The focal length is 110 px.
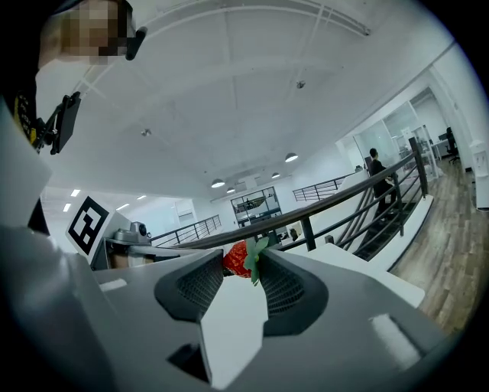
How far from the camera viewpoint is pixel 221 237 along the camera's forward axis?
2.502 ft

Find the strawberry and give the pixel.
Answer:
(238,259)

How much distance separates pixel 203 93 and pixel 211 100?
275 millimetres

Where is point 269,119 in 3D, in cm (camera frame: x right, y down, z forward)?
(81.7, -248.3, 345.8)

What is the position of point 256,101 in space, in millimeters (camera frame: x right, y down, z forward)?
(299, -2451, 2584)

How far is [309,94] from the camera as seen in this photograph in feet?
8.356

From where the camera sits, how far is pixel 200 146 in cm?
371.9

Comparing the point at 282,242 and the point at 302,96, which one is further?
the point at 282,242

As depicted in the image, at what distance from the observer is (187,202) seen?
18.270ft

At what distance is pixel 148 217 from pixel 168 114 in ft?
18.811

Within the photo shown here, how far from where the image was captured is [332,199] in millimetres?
735

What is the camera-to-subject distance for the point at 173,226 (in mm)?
5255

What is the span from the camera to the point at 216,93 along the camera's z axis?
2.044 m

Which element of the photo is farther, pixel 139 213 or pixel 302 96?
pixel 139 213

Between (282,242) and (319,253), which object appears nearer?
(319,253)

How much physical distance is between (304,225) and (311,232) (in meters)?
0.081

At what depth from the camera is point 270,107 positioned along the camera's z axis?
113.29 inches

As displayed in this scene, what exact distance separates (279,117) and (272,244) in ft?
25.189
